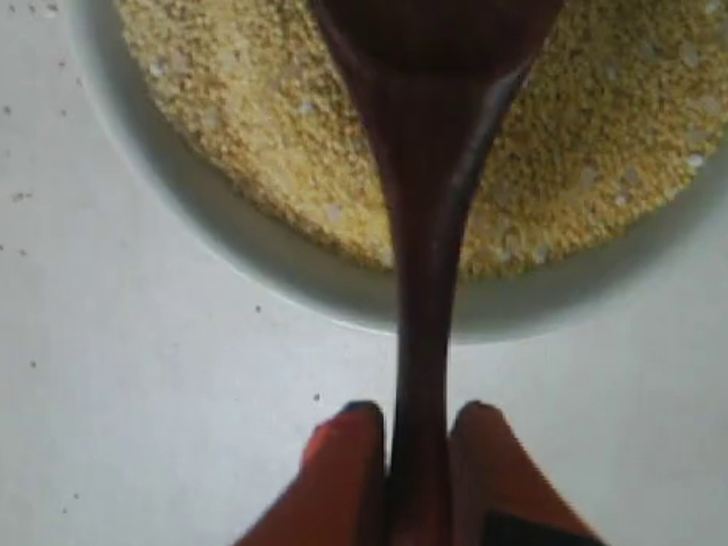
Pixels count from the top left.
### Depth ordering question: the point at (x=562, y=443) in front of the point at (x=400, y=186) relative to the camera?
no

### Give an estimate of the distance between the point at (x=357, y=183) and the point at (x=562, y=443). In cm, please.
11.6 cm

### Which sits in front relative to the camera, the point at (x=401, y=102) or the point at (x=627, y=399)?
the point at (x=401, y=102)

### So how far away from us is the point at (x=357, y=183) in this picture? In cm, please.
14.6 cm

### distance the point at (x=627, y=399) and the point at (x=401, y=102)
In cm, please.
13.8 cm

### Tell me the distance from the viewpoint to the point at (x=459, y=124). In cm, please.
10.9 cm

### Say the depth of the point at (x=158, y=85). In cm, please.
14.2 cm

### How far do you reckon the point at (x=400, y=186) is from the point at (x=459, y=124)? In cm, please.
1.2 cm

